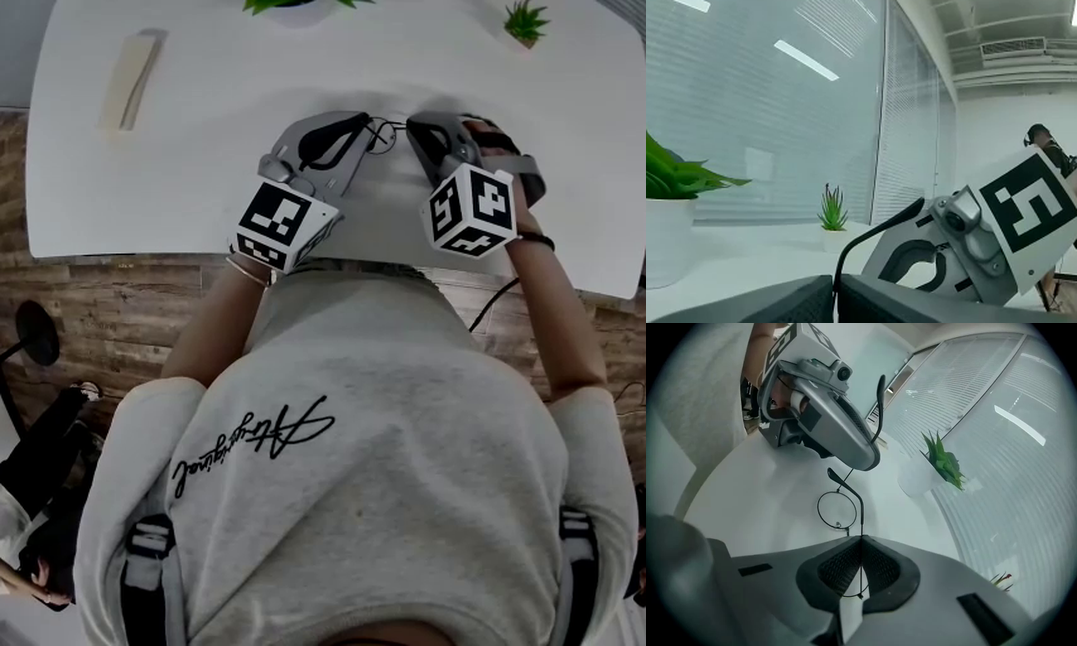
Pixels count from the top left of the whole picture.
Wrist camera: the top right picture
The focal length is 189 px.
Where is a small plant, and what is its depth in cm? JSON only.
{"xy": [833, 208], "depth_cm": 37.5}
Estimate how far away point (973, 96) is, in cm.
245.8
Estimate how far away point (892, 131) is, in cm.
103.5
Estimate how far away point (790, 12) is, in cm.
51.6
